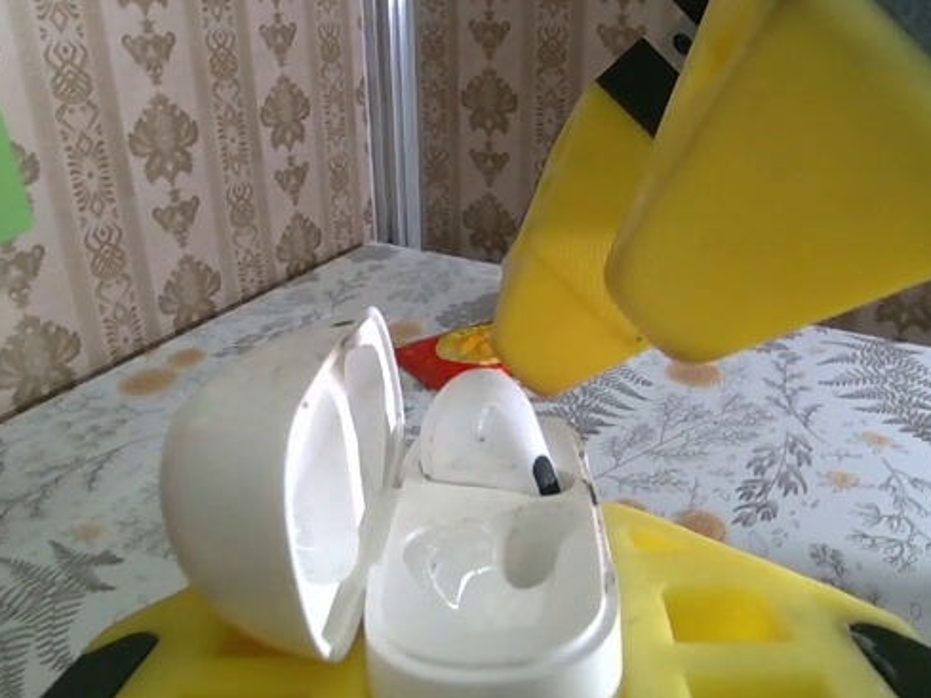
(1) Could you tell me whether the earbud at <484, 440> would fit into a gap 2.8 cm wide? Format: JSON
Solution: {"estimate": true}
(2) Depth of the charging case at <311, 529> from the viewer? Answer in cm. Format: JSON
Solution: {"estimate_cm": 5.7}
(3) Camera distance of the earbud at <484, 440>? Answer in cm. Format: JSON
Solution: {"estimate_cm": 7.6}
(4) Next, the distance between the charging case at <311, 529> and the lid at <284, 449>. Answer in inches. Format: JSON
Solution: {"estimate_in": 0.3}
